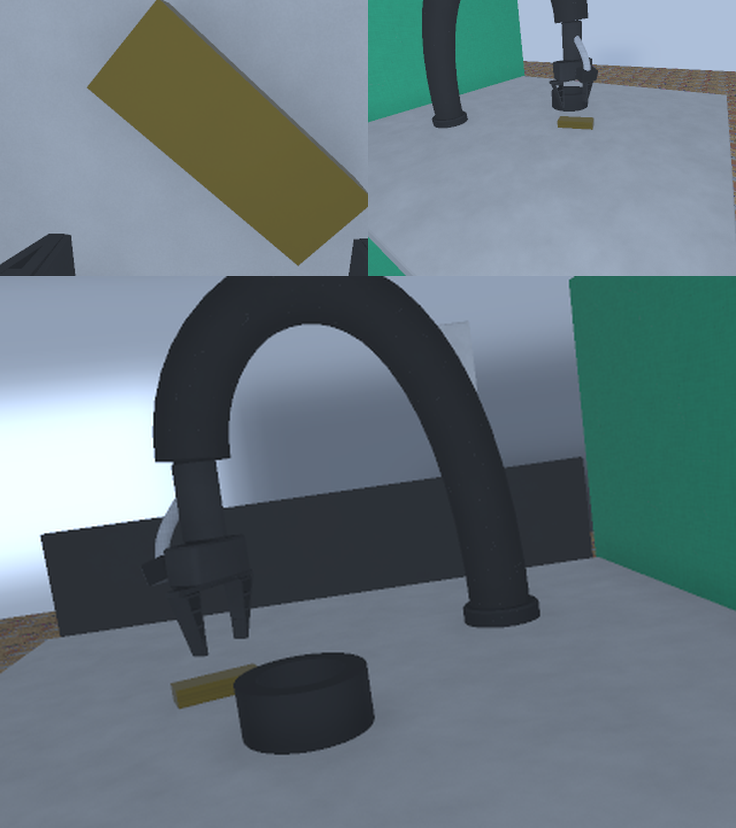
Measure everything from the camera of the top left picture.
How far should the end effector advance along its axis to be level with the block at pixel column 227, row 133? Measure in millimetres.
Close to 33 mm.

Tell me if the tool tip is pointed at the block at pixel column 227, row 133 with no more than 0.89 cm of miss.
No.

